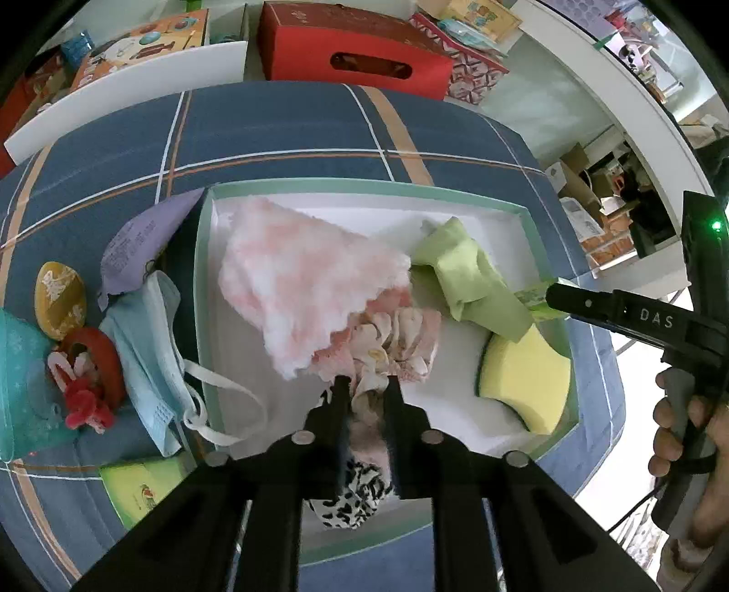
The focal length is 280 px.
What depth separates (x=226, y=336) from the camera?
6.06 inches

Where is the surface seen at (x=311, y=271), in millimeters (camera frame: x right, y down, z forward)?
(-20, -16, 107)

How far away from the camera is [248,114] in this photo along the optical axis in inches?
8.09

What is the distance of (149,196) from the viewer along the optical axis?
0.513 feet

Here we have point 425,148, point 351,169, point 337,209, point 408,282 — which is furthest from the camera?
point 425,148

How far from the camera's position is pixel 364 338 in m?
0.13

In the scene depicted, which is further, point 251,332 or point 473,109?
point 473,109

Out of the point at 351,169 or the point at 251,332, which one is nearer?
the point at 251,332

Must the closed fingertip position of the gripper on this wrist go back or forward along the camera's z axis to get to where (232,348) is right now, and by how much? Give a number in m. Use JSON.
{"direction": "forward", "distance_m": 0.023}

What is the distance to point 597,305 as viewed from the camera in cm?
13.1

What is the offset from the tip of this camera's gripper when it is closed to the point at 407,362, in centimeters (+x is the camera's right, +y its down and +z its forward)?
(2.2, -1.1, 0.4)

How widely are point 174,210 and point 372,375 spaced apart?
0.14m

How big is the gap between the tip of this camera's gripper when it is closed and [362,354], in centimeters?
1.9

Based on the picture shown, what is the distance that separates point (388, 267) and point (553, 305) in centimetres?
13.1

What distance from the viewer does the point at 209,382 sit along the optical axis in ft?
0.39

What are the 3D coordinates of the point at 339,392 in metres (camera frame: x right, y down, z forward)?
(-0.009, 0.030, 0.103)

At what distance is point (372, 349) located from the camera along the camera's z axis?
0.405 ft

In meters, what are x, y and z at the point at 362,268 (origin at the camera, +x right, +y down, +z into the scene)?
(0.000, -0.018, 0.116)

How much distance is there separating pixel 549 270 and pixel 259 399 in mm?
277

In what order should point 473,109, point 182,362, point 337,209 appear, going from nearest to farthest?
point 182,362
point 337,209
point 473,109

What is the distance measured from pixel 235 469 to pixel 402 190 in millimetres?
203

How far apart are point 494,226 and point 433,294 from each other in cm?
11.9

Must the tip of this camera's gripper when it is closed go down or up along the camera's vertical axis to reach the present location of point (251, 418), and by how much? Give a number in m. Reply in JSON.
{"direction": "down", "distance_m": 0.027}

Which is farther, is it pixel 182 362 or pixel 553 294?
pixel 553 294

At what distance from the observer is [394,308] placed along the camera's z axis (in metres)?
0.15

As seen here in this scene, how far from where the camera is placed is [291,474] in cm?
6.1

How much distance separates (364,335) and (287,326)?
0.04 meters
